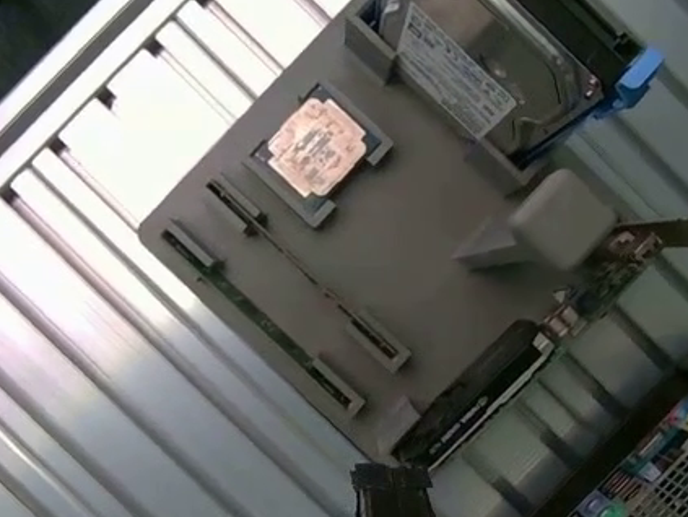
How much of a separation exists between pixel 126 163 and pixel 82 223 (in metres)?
0.043

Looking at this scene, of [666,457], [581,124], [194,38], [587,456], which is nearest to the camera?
[581,124]

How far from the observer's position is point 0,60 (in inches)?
48.10

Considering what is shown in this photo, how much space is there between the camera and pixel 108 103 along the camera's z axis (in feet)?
1.258

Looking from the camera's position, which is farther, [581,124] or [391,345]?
[391,345]

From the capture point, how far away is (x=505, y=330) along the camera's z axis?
332 mm

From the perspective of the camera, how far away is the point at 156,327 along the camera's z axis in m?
0.372

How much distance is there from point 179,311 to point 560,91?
239 mm

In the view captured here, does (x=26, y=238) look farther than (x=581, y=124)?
Yes

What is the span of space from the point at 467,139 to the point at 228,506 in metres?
0.251

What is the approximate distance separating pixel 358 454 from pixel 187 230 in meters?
0.162

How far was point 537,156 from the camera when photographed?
1.060 ft

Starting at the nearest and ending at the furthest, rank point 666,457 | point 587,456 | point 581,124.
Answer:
point 581,124, point 666,457, point 587,456

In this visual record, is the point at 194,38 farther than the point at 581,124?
Yes

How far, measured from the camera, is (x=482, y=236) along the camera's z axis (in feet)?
1.154

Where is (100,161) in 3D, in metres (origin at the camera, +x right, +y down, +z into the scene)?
(-0.141, -0.056, 0.376)

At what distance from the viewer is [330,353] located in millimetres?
359

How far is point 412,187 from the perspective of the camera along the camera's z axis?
1.192 ft

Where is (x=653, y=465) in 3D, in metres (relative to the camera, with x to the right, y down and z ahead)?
(0.162, 0.108, 0.324)

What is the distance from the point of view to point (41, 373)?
1.216ft

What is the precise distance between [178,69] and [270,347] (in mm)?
170

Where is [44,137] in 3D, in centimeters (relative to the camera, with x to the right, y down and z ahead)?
(-17.3, -7.0, 37.5)

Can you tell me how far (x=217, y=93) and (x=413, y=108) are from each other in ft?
0.373
